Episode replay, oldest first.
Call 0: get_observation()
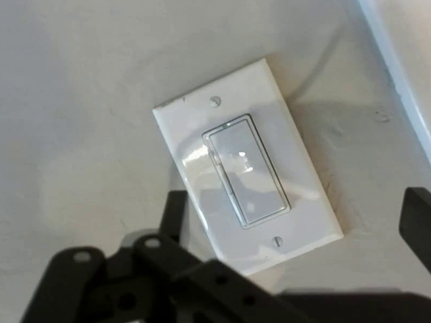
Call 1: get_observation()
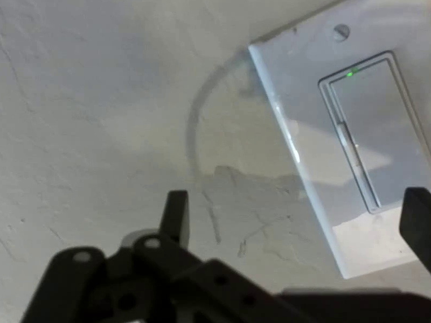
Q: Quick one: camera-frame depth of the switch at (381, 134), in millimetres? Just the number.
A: 172
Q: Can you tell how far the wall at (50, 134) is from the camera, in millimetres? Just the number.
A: 224
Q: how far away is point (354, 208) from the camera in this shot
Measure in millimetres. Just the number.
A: 182
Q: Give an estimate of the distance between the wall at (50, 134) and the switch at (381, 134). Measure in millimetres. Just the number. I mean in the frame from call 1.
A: 173
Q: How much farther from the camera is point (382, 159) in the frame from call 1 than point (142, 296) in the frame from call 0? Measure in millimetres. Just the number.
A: 58
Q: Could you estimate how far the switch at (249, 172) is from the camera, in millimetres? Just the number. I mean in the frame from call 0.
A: 244
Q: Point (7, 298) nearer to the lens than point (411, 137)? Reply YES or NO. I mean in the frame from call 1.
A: NO
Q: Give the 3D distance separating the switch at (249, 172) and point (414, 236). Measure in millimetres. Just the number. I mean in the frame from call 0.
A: 112
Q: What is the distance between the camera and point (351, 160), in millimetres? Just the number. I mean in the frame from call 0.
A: 244
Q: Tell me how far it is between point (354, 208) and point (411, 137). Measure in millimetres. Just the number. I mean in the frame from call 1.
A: 40
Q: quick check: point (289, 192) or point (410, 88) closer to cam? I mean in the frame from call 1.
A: point (410, 88)
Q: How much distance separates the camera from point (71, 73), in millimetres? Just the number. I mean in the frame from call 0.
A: 264
